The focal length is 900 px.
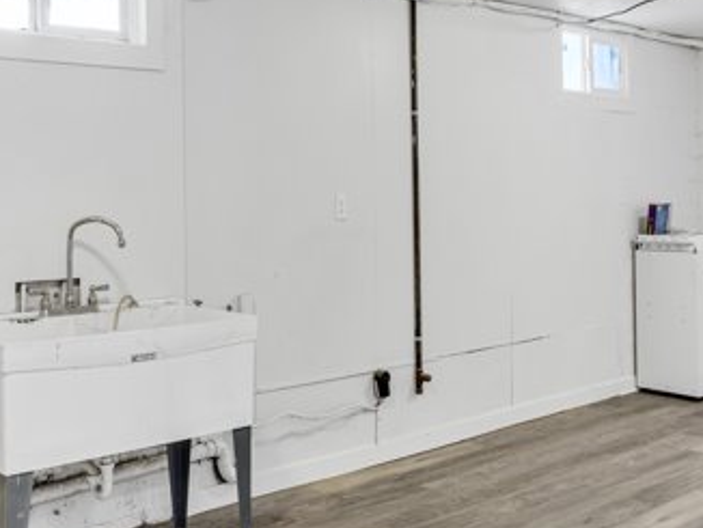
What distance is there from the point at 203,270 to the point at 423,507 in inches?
53.4

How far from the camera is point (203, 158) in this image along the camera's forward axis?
3786mm

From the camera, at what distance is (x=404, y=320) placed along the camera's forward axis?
4.70 m

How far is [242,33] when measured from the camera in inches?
154

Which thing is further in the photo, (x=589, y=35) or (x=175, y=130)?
(x=589, y=35)

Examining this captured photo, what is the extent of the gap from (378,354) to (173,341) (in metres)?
1.75

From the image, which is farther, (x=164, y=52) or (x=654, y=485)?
(x=654, y=485)

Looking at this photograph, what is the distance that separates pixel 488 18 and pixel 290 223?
1.88 meters

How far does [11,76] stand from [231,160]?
1059 millimetres

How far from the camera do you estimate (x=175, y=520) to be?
141 inches

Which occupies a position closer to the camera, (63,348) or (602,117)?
(63,348)

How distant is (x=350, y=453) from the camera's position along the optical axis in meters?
4.43

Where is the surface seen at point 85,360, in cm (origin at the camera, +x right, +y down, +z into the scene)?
(-82, 30, 276)

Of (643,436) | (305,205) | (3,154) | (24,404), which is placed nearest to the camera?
(24,404)

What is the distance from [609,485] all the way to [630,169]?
2.64 metres

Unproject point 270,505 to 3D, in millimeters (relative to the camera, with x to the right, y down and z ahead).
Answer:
(-352, 1019, 3941)

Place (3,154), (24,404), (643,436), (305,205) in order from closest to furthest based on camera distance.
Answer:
1. (24,404)
2. (3,154)
3. (305,205)
4. (643,436)

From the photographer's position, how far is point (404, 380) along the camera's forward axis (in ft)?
15.4

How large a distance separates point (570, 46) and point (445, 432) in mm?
2582

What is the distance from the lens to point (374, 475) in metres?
4.39

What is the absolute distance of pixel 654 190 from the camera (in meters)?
6.46

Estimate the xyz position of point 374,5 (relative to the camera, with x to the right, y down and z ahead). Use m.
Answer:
(0.12, -1.31, 4.50)

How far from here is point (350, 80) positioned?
439cm
